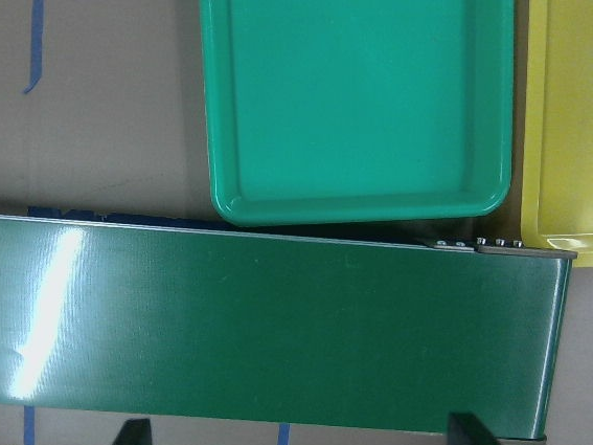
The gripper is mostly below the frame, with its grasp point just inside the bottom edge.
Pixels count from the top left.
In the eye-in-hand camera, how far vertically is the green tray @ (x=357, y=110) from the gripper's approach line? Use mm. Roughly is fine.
150 up
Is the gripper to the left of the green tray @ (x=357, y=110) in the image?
Yep
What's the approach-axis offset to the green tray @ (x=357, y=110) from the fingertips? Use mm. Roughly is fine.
279
